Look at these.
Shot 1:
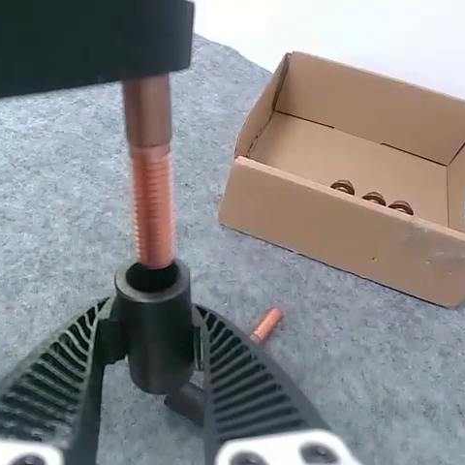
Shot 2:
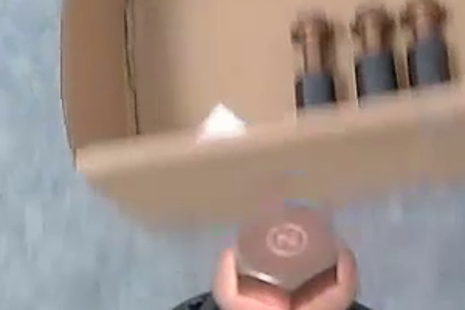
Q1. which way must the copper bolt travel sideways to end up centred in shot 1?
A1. Right.

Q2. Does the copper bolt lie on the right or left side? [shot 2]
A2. Right.

